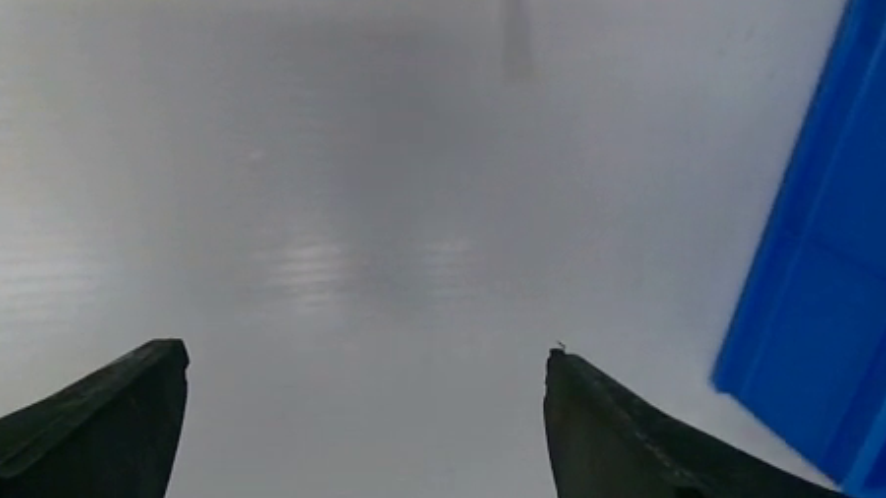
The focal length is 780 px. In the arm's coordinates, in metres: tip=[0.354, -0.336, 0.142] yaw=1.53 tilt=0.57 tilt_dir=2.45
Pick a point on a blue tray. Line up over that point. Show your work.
Blue tray: pixel (875, 333)
Spot straight below the gripper: (240, 178)
Offset right in the image: about 0.221 m
Offset up in the image: about -0.064 m
Image right, in the arm's axes = (cos(yaw), sin(yaw)) = (cos(1.53), sin(1.53)) = (0.041, 0.999)
Image up, in the arm's axes = (-sin(yaw), cos(yaw)) = (-0.999, 0.041)
Move = offset right * image right + offset up * image up = 0.221 * (0.041, 0.999) + (-0.064) * (-0.999, 0.041) = (0.073, 0.218) m
New position = tip + move = (0.354, -0.336) + (0.073, 0.218) = (0.427, -0.118) m
Distance to move = sqrt(0.073^2 + 0.218^2) = 0.230 m
Lined up already (within 0.02 m)? 0.230 >= 0.02, so no
